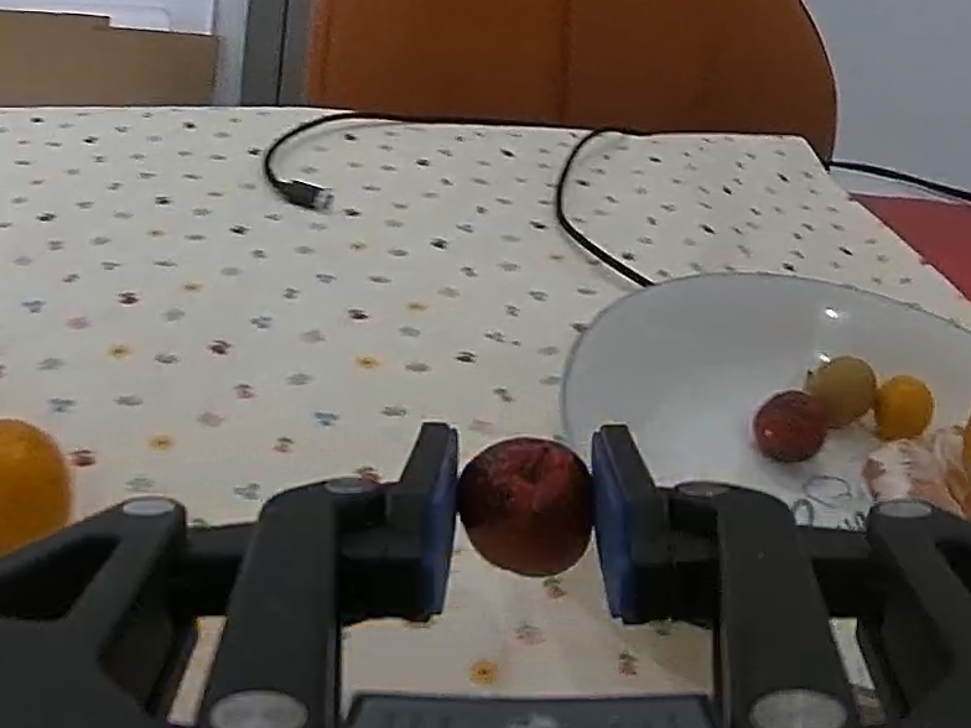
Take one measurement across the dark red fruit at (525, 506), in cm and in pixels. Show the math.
Real size ≈ 2.1 cm
Edges: (525, 437), (525, 576)
Apparent size = 576 - 437 = 139 px
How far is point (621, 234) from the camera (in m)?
0.455
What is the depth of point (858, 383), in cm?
32.0
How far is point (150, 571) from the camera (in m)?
0.081
